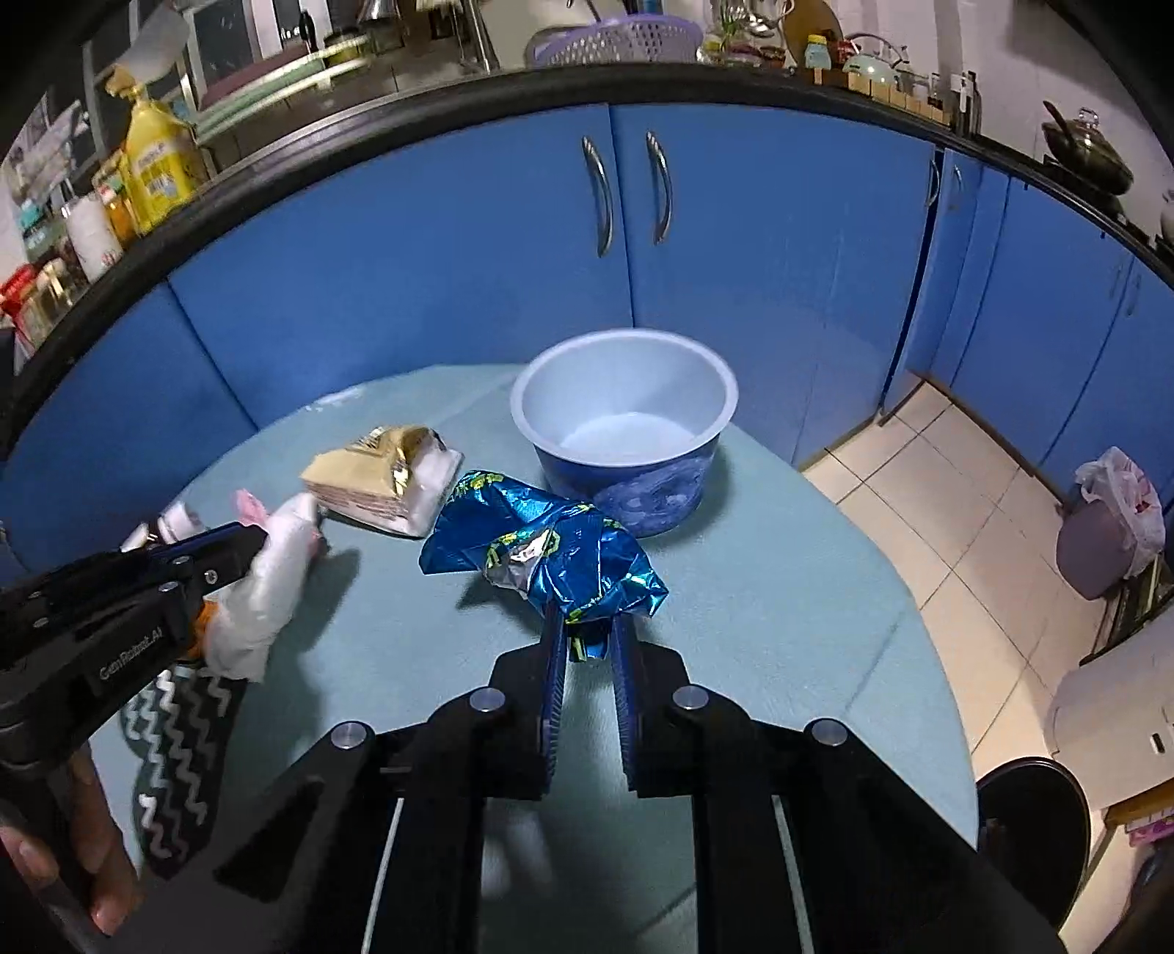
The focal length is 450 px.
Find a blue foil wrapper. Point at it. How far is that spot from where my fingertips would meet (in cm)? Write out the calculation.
Where the fingertips would meet: pixel (590, 623), depth ≈ 12.9 cm
Blue foil wrapper: pixel (540, 544), depth ≈ 12.4 cm
Forward = object depth − fingertip depth = 12.4 − 12.9 = -0.5 cm
Right of the fingertips ≈ -1.4 cm
Down from the fingertips ≈ -2.4 cm
Distance = √(forward² + right² + down²) = √((-0.5)² + (-1.4)² + (-2.4)²) = 2.8 cm
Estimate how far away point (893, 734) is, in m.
0.114
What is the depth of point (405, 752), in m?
0.065
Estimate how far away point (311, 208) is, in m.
0.222
